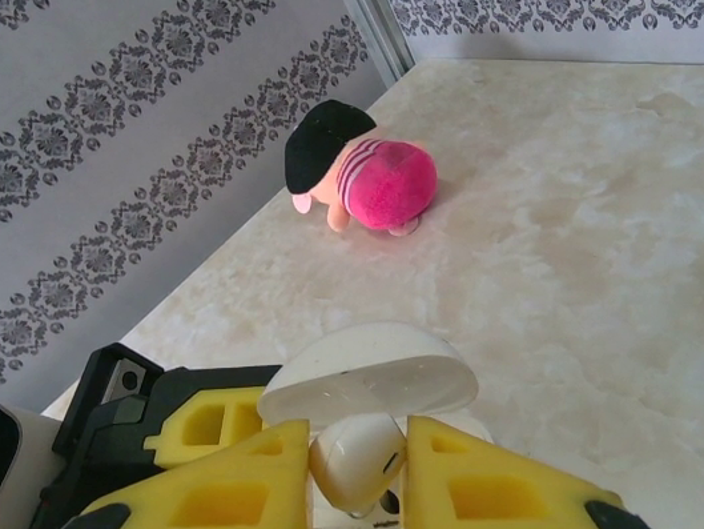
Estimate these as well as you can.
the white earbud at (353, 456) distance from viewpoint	8 cm.
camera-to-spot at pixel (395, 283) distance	46 cm.
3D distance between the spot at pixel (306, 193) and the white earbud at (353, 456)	48 cm.
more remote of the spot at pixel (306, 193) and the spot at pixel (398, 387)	The spot at pixel (306, 193).
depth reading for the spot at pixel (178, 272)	68 cm.
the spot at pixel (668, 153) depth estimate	40 cm.
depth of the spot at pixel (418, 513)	7 cm.
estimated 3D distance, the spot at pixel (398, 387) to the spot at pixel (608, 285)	30 cm.
